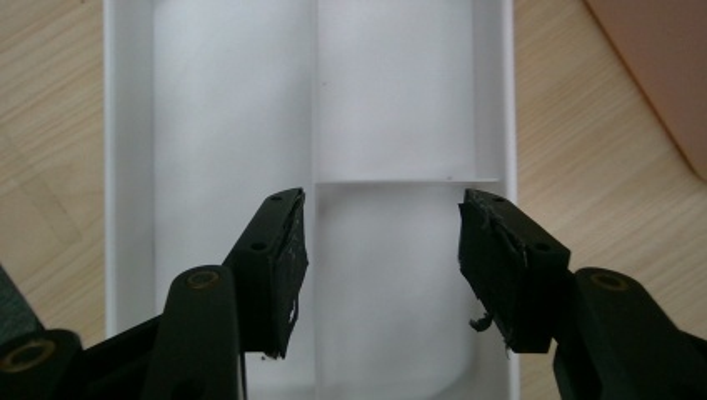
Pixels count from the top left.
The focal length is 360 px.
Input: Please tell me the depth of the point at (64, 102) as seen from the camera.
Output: I'd say 16.3 cm.
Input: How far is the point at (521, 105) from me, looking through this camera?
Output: Around 16.9 cm.
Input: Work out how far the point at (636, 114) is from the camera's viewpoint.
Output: The depth is 17.1 cm.
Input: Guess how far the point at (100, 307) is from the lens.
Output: 16.3 cm from the camera.
